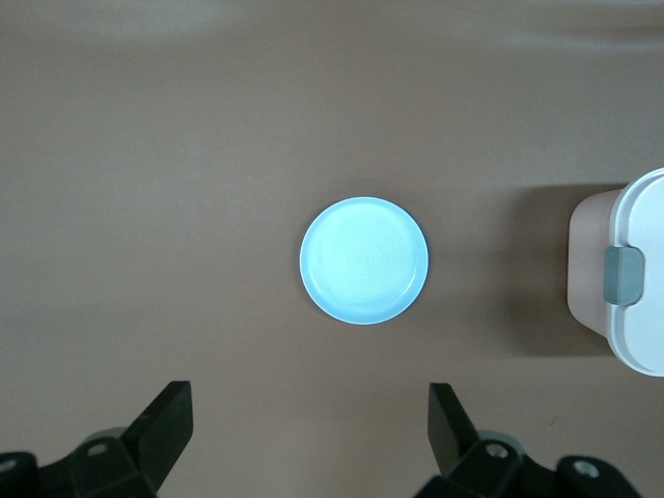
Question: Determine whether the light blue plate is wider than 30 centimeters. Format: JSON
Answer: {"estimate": false}

